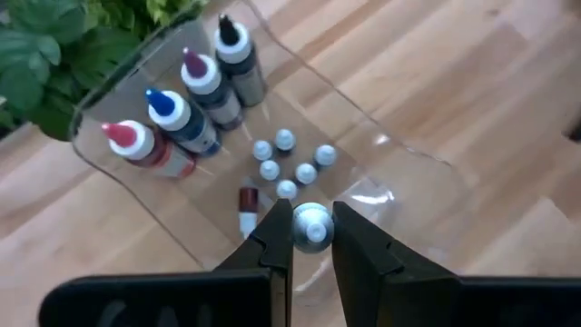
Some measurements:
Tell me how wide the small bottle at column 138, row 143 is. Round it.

3 centimetres

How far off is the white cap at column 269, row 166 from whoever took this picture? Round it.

26 centimetres

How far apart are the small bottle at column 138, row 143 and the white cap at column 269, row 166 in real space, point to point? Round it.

11 centimetres

